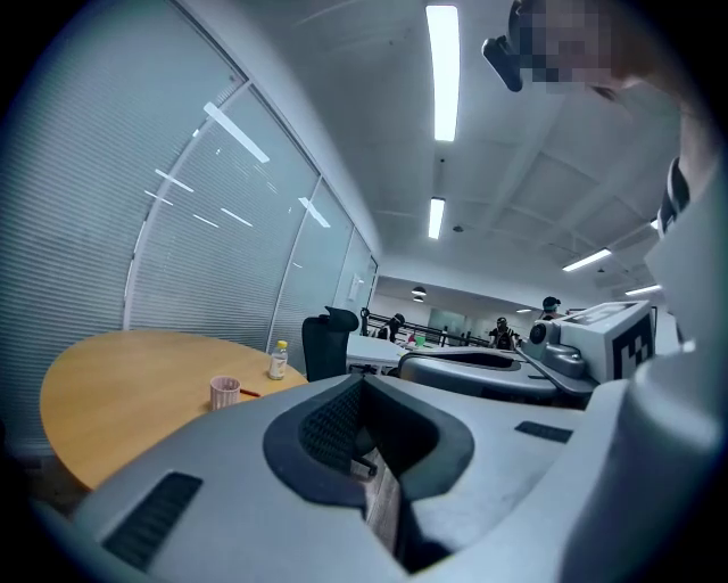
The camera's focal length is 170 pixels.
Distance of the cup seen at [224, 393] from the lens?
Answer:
Somewhere near 33.5 cm.
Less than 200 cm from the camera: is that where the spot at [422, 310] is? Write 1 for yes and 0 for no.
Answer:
0
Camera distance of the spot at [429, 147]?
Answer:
Estimated at 186.4 cm.
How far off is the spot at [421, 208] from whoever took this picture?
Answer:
Maybe 317.9 cm.
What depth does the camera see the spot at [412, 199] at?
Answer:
About 301.1 cm from the camera.
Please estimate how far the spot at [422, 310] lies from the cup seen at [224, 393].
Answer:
About 564.6 cm apart.
